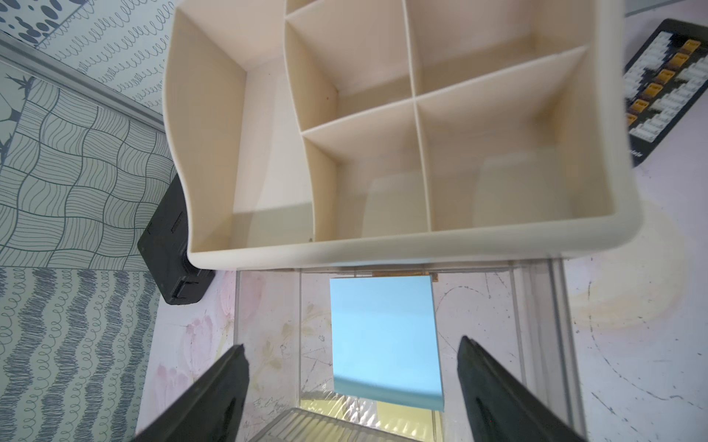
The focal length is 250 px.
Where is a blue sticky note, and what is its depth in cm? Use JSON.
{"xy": [384, 336], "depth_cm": 17.0}
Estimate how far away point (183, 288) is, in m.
0.45
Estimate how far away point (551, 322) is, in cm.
10.1
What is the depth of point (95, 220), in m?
0.50
